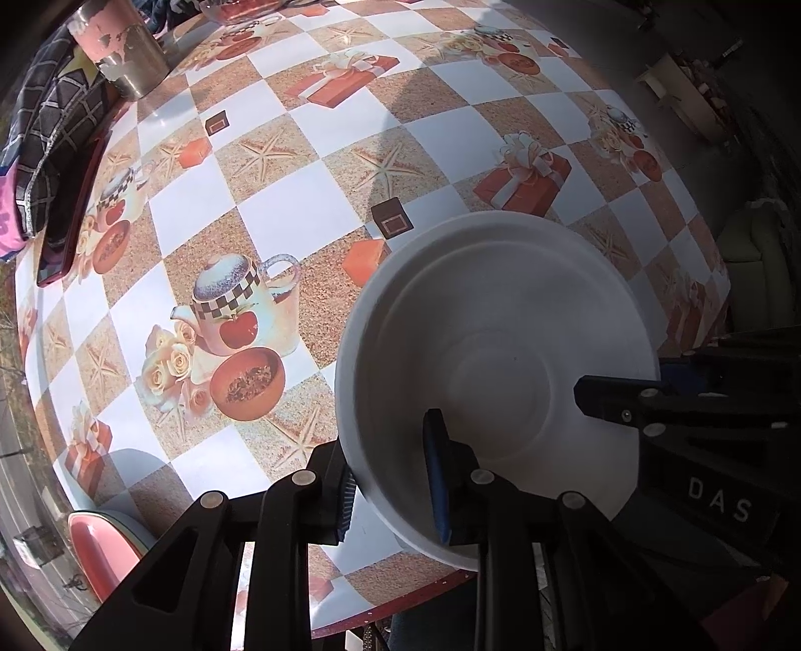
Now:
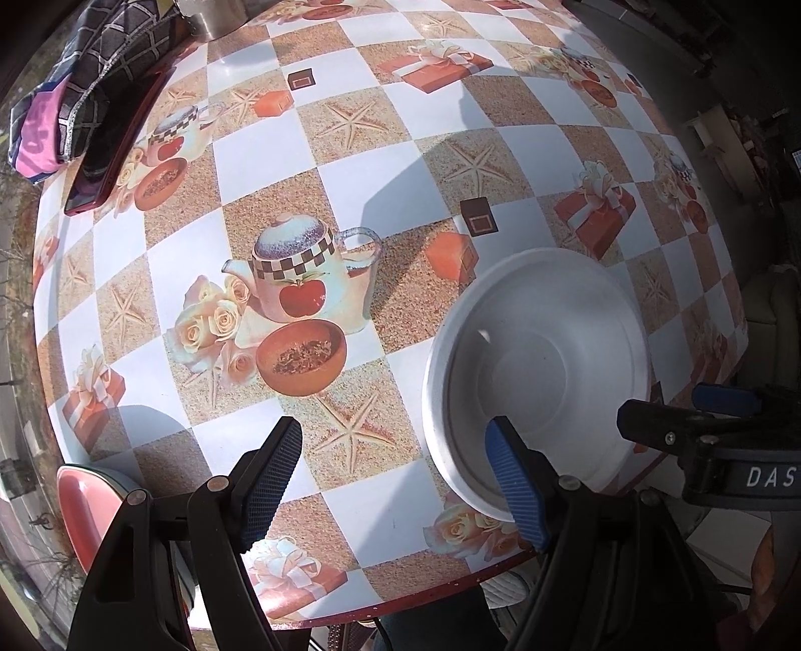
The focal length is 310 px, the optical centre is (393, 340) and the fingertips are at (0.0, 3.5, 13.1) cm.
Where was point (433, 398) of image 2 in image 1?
[342, 404]
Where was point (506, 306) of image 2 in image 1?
[424, 300]
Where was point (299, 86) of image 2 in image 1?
[215, 131]
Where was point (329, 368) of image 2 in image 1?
[272, 391]
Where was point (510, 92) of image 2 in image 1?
[418, 85]
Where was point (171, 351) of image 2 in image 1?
[142, 396]
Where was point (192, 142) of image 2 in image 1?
[132, 203]
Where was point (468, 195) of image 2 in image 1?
[379, 199]
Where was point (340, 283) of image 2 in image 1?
[268, 310]
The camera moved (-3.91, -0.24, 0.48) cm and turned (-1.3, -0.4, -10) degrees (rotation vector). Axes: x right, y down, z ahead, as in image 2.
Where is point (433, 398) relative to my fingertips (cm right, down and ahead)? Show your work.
Same point in image 1: (342, 404)
Lens distortion: small
With the camera's turn undone = (342, 404) rotated by (1.3, 0.4, 10) degrees = (335, 387)
Parallax in x = 335 - 433 = -98 px
Pixels from centre = 335 - 393 = -58 px
Depth = (focal length * move right - pixels from centre * move ahead) / parallax = (310 * (-3.91) - (-58) * 0.48) / (-98) = (-1212.1 - (-27.84)) / (-98) = -1184.26 / (-98) = 12.1 cm
Right of the camera = (x - centre x) * depth / focal length = (433 - 393) * 12.1 / 310 = 1.6 cm
Down from the camera = (y - centre y) * depth / focal length = (398 - 340) * 12.1 / 310 = 2.3 cm
Offset = (right, down, depth) - fingertips = (1.6, 2.3, 12.1) - (0.0, 3.5, 13.1) = (1.6, -1.2, -1.0) cm
Between the fingers? maybe
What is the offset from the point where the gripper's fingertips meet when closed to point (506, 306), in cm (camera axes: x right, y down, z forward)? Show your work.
Same point in image 1: (424, 300)
Lens distortion: too large to triangulate
Depth by eye: about 15.8 cm
Right of the camera: about 6.1 cm
Down from the camera: about -1.8 cm
Offset = (right, down, depth) - fingertips = (6.1, -1.8, 15.8) - (0.0, 3.5, 13.1) = (6.1, -5.3, 2.7) cm
Between the fingers? no
